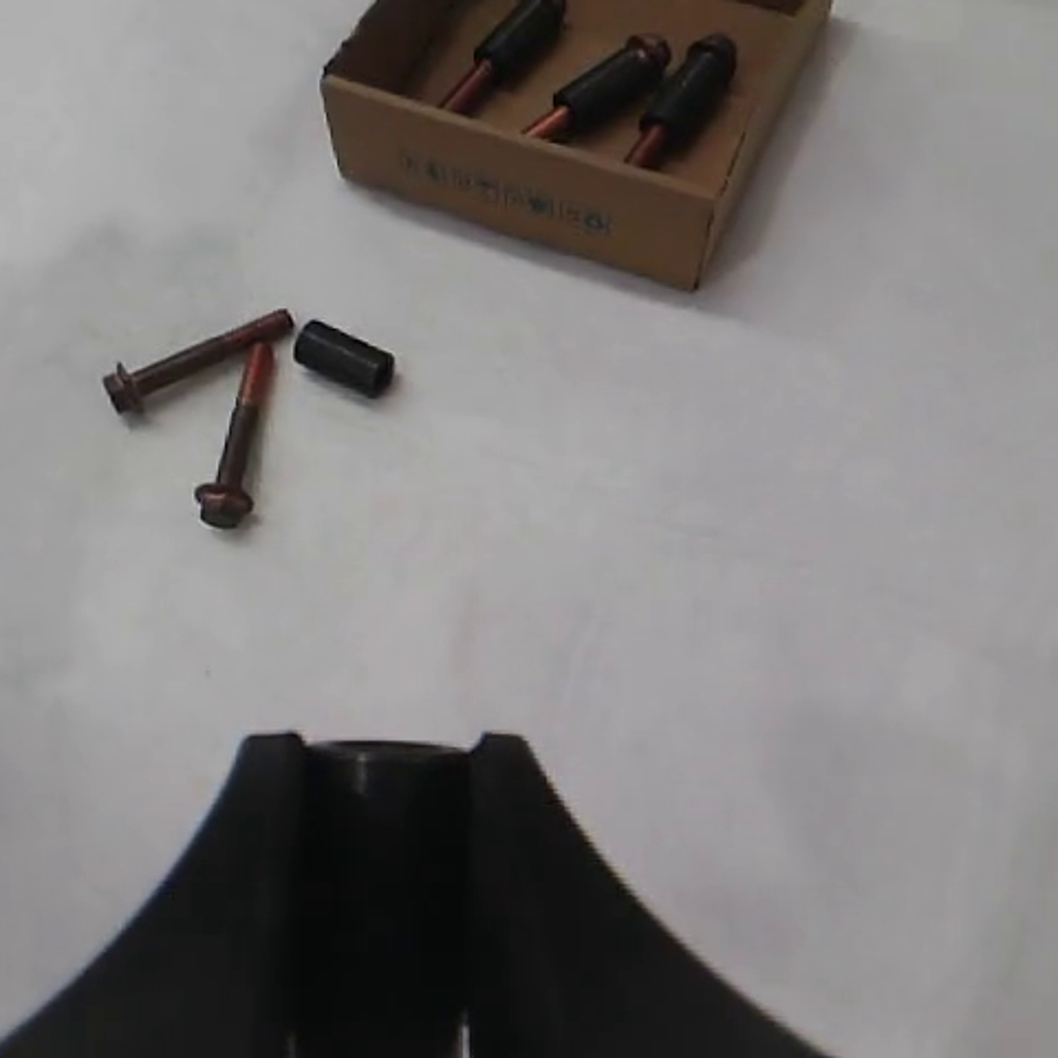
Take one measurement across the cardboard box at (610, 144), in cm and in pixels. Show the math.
Actual size ≈ 15.1 cm
Opposite edges: (333, 144), (763, 144)
Size in the image = 763 − 333 = 430 px
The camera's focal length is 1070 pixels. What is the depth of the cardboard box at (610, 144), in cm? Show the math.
Depth = focal length × actual size / size in the image = 1070 × 15.1 / 430 = 37.6 cm
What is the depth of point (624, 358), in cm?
36.5
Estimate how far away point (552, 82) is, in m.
0.427
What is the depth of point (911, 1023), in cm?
27.7
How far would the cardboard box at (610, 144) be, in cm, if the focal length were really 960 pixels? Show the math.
Depth = focal length × actual size / size in the image = 960 × 15.1 / 430 = 33.7 cm
